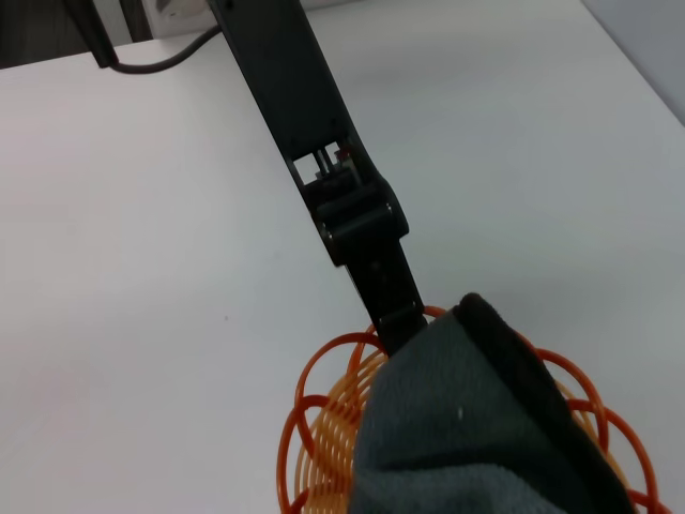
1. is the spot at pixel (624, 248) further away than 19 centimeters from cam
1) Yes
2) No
1)
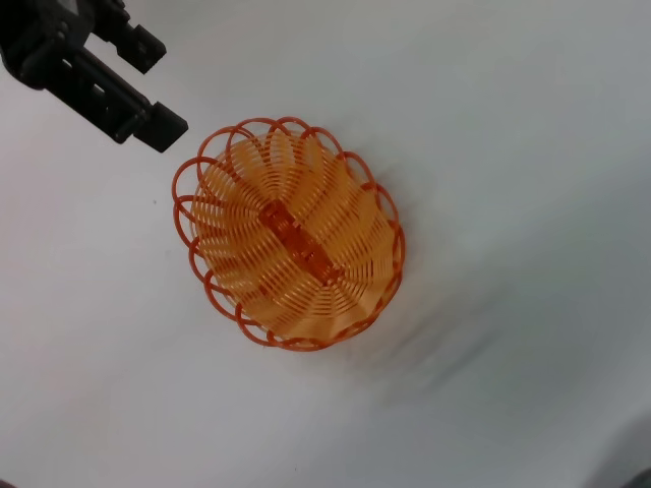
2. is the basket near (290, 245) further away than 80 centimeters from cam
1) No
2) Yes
1)
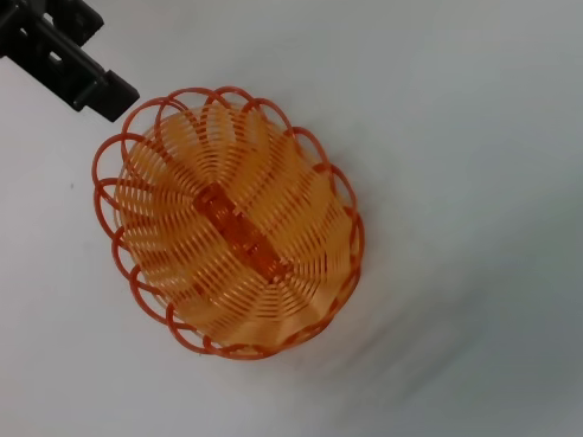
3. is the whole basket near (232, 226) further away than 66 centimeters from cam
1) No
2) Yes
1)
